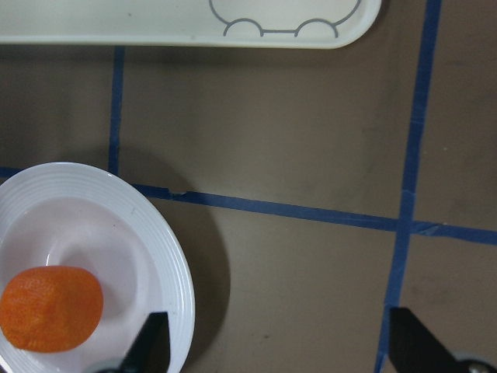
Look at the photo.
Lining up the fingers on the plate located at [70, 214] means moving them 16.7 cm left and 2.1 cm up.
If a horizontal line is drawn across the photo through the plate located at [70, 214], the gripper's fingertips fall below it.
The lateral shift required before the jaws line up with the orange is 16.7 cm left.
